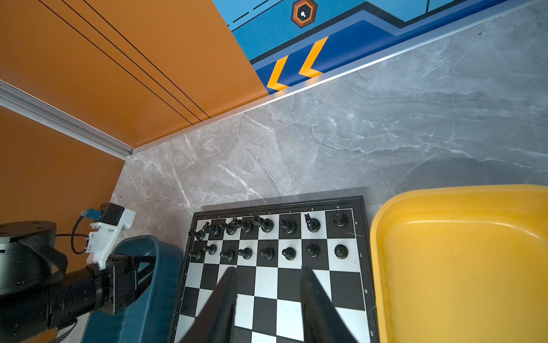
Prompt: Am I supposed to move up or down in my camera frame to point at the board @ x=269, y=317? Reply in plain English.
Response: For the fingers to point right at the board, the wrist-cam view says move down.

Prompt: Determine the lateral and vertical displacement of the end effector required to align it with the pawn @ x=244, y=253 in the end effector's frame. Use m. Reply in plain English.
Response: To center the pawn @ x=244, y=253 on the tool axis, the gripper moves 0.032 m left and 0.153 m down.

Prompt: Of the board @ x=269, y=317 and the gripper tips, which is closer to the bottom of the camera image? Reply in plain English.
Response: The board @ x=269, y=317 is nearer the bottom of the camera image than the gripper tips.

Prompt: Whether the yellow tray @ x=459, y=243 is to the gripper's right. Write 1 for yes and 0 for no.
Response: 1

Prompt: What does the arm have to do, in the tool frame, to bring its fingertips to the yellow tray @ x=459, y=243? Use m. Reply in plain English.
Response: Measured from the fingertips in the gripper's frame, the yellow tray @ x=459, y=243 lies 0.209 m right, 0.075 m down and 0.085 m forward.

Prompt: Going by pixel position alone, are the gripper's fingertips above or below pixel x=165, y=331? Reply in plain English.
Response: The gripper's fingertips appear above pixel x=165, y=331 in the camera image.

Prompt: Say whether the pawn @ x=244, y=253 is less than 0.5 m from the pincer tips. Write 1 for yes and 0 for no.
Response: 1

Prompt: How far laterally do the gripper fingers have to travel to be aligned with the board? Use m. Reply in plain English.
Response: The side-to-side move that centers the gripper on the board is 0.004 m right.

